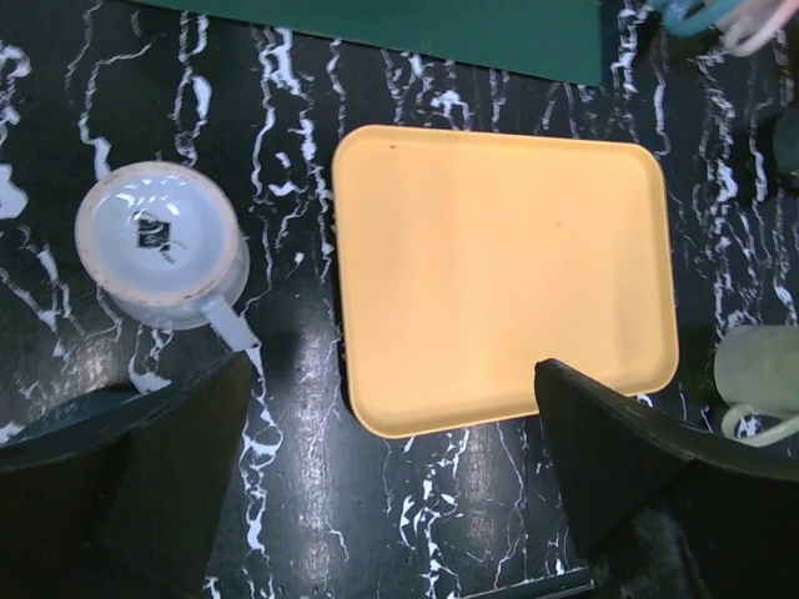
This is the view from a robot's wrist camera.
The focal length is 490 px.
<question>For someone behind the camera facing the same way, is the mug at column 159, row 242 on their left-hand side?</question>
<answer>yes</answer>
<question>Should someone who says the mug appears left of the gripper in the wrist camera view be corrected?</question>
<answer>no</answer>
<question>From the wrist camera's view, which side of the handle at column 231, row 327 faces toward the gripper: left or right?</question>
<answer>right</answer>
